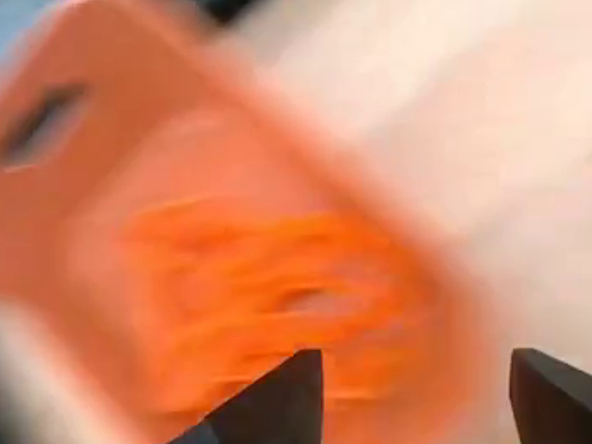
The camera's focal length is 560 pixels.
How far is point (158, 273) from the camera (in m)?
0.196
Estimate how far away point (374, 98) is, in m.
0.189
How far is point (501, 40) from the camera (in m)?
0.183
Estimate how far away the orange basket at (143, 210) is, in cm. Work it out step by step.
True size ≈ 10.9 cm
Edge pixels: (97, 395), (322, 141)
Size in the image = √((322 − 97)² + (395 − 141)²) = 339 px
Depth = focal length × true size / size in the image = 560 × 10.9 / 339 = 18.0 cm
